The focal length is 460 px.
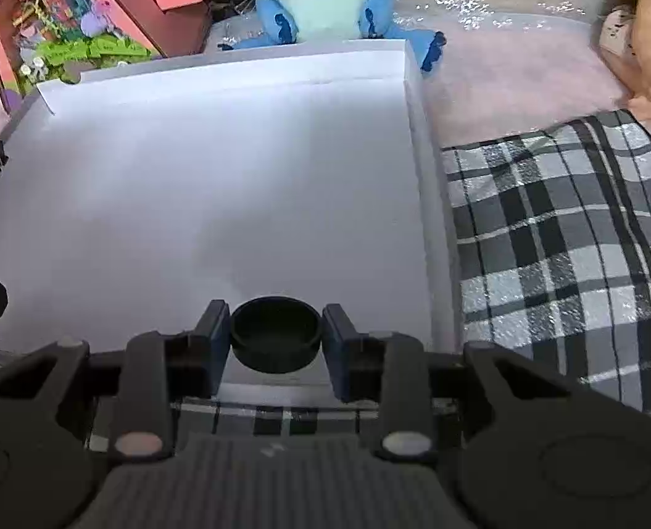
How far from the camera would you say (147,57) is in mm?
304

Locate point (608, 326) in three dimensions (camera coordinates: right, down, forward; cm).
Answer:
(13.4, 3.4, 18.7)

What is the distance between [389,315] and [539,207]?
0.10 meters

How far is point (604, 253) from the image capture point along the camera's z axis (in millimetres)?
201

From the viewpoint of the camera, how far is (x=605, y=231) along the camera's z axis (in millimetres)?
208

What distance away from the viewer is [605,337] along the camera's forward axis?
18.5 centimetres

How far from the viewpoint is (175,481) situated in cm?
5.1

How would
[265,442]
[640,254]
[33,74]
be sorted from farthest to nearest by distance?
[33,74], [640,254], [265,442]

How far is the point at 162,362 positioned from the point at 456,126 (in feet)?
0.82

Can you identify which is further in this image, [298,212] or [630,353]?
[298,212]

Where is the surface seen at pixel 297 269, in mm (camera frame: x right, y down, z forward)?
(-14, 2, 230)

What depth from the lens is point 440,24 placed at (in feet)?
1.10

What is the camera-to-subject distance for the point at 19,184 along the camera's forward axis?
0.27 m

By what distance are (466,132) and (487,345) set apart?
0.22 m

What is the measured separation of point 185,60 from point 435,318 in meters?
0.24

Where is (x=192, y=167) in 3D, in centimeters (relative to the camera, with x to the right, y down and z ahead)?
(-8.2, -5.9, 27.0)

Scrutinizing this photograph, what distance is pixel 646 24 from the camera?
0.25 m

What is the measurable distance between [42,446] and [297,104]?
27.3 centimetres

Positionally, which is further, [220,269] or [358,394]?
[220,269]

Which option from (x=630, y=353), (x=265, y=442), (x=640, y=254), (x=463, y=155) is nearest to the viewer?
(x=265, y=442)

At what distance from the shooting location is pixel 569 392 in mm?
70

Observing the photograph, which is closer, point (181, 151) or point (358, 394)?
point (358, 394)

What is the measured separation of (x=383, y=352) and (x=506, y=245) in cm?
15.0
